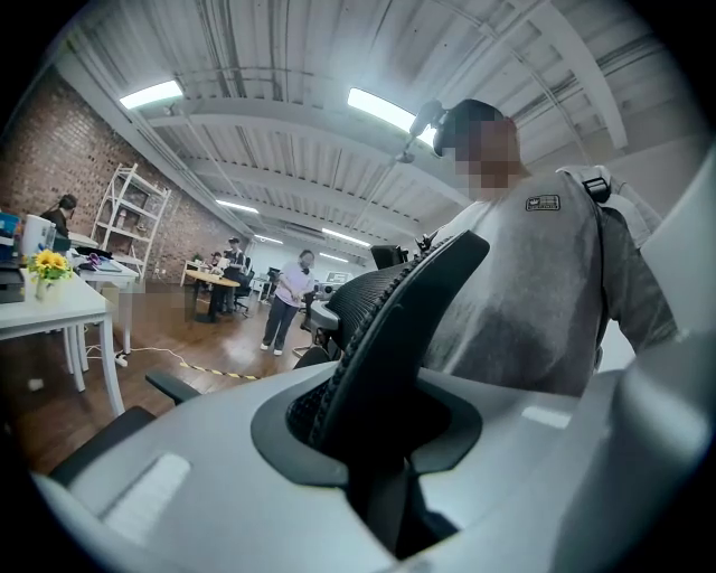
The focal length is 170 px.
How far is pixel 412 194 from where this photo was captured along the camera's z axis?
2649 millimetres

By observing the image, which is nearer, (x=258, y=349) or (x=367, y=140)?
(x=367, y=140)

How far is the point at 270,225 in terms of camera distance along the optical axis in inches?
183.30

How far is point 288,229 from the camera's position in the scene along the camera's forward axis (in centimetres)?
475.1

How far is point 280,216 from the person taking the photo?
4.376 m

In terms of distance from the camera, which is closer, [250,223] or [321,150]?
[321,150]

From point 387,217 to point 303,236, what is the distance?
2.688m

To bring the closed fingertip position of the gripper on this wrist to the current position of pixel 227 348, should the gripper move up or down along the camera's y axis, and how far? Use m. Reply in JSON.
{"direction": "down", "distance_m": 0.800}

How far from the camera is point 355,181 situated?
106.11 inches

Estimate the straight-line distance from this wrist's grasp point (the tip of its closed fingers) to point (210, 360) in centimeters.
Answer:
218.7

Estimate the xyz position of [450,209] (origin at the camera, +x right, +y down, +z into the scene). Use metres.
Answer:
(1.610, -1.299, 2.683)

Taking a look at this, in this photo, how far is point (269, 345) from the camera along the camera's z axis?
2284 millimetres

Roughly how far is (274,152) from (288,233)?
107.02 inches

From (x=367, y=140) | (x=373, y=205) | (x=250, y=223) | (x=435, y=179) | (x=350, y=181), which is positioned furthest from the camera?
(x=250, y=223)

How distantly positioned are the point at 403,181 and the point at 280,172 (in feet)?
7.556

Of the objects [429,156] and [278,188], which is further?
[278,188]

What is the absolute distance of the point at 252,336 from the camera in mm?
2458

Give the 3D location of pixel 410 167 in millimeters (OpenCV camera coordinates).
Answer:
(567, -1308, 1666)

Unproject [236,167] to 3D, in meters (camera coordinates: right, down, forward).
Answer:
(-2.488, -2.330, 2.577)

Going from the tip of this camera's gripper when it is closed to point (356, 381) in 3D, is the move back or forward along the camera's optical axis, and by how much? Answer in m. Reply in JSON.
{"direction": "back", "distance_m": 0.045}

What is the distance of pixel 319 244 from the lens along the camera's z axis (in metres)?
5.134

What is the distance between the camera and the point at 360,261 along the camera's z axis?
555.4cm

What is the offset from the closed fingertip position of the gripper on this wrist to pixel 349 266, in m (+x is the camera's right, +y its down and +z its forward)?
(-0.346, -0.565, 5.384)

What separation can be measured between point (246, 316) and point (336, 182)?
3.395 meters

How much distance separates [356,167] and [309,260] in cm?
160.3

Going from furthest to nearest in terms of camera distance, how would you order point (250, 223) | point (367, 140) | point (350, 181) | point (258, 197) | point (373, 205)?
point (250, 223) > point (258, 197) > point (373, 205) > point (350, 181) > point (367, 140)

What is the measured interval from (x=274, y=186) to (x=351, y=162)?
163.1 cm
